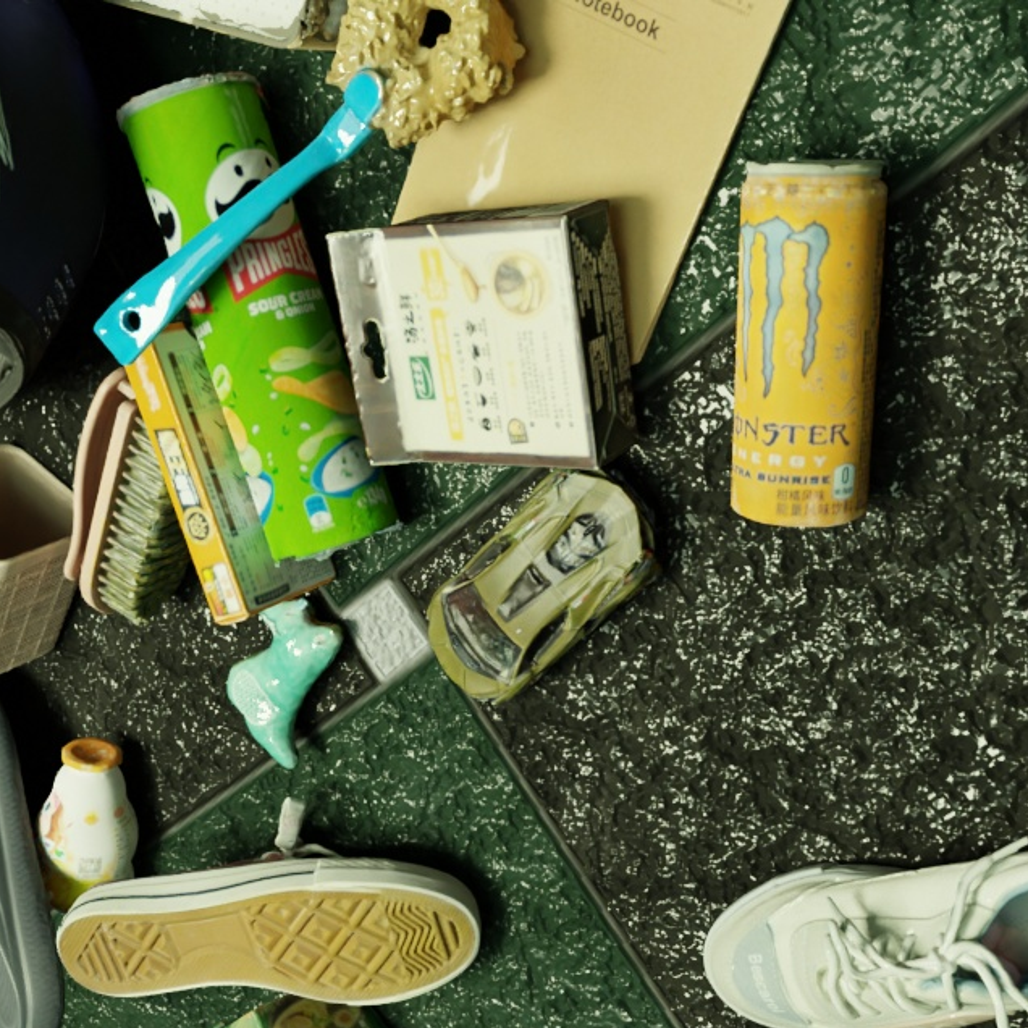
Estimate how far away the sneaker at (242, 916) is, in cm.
84.1
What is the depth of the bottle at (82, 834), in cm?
92.1
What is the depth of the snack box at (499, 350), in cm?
68.2
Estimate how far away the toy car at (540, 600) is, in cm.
72.4
